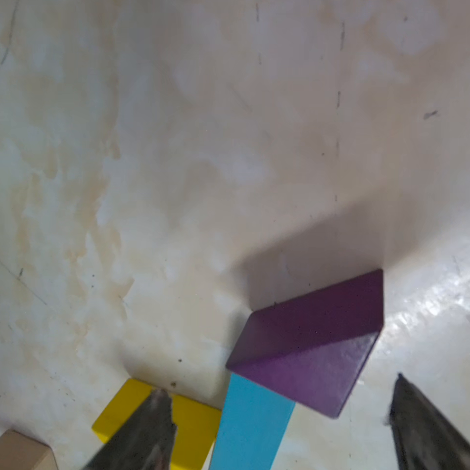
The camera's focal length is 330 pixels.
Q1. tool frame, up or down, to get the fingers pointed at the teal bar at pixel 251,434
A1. down

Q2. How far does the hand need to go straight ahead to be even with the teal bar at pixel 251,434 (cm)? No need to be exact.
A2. about 3 centimetres

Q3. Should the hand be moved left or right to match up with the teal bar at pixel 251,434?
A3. left

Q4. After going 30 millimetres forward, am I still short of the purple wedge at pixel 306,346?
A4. nope

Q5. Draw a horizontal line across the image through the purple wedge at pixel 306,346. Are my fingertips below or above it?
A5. below

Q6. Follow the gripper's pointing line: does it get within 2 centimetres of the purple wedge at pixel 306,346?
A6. yep

